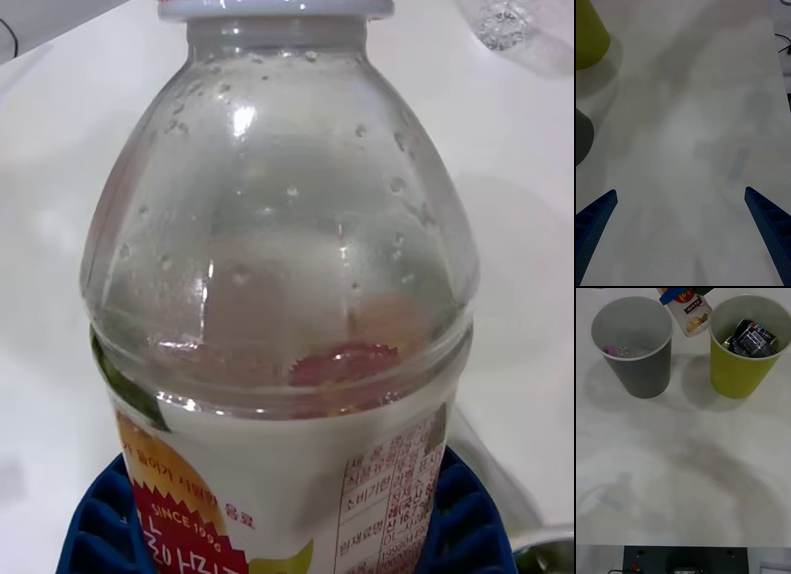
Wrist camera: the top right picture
### Pick the farther one: the spot at <603, 181> or the spot at <693, 221>.
A) the spot at <603, 181>
B) the spot at <693, 221>
A)

### Pick the farther one: the spot at <663, 124> or the spot at <735, 1>.
A) the spot at <735, 1>
B) the spot at <663, 124>
A)

### I'd like to know which is nearer the camera: the green bin near <587, 36> or the spot at <636, 169>.
A) the spot at <636, 169>
B) the green bin near <587, 36>
A)

### depth of the spot at <735, 57>
A) 812 millimetres
B) 407 millimetres
C) 1147 millimetres
D) 575 millimetres
B)

